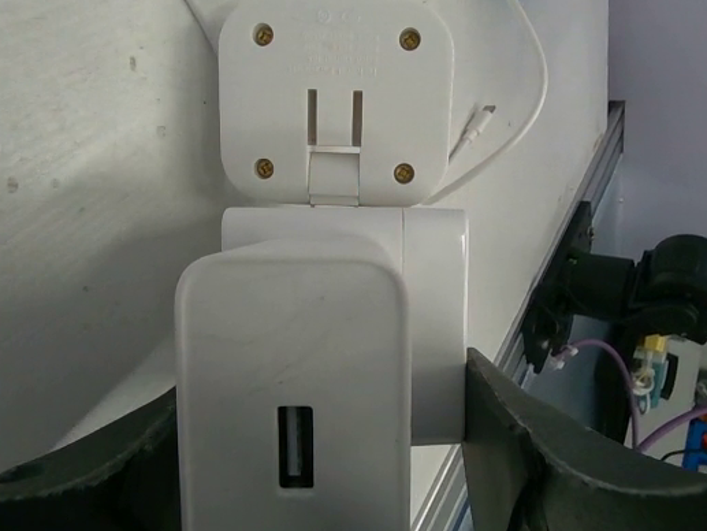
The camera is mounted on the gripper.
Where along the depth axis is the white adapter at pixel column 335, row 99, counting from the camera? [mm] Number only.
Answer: 143
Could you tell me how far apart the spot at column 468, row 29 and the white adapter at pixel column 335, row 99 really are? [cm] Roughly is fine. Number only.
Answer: 19
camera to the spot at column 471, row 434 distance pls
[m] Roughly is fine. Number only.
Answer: 0.12
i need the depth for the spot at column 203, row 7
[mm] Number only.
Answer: 156
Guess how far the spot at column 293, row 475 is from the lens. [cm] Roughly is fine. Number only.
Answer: 8
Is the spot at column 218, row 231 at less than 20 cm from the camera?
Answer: yes
